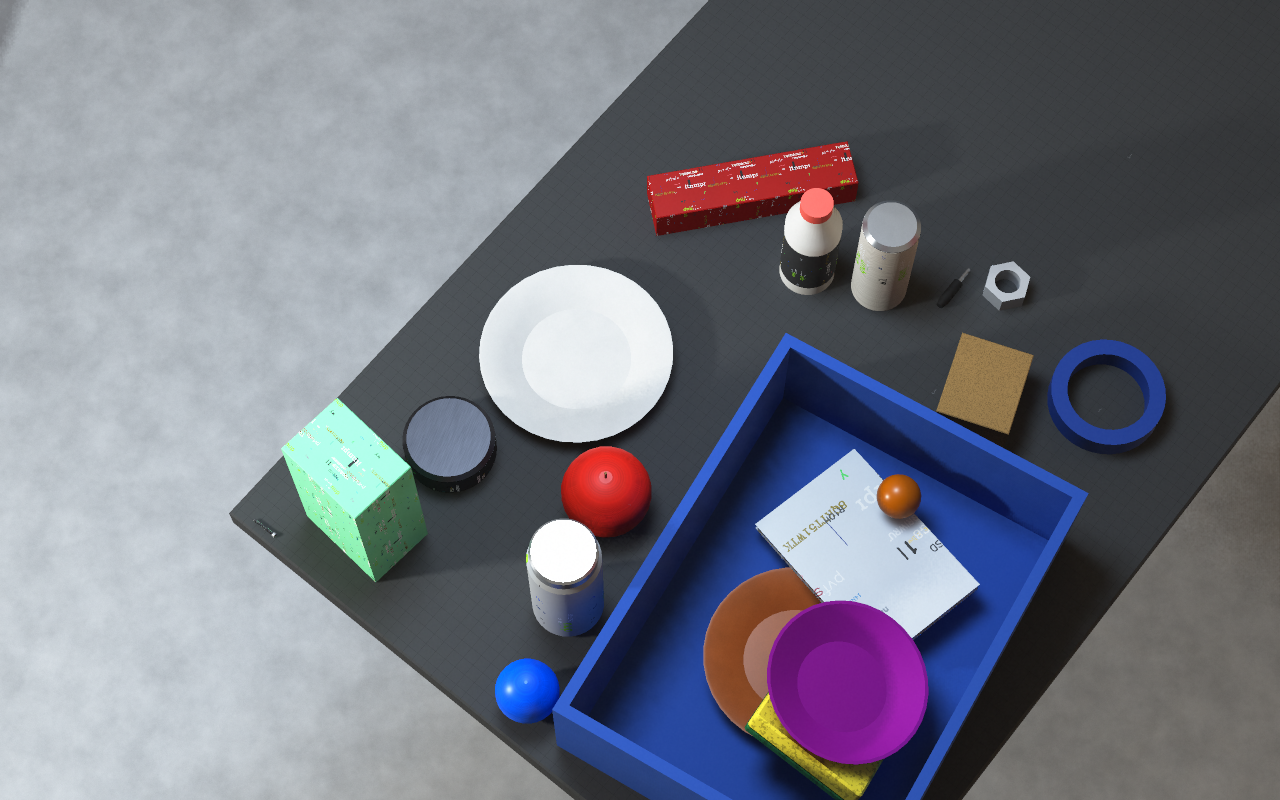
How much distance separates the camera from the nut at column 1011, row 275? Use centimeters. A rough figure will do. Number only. 224
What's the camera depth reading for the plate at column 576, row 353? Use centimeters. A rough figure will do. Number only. 221
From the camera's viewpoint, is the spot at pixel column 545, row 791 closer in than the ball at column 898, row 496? nope
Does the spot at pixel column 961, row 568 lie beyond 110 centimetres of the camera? yep
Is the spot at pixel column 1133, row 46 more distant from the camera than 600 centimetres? nope
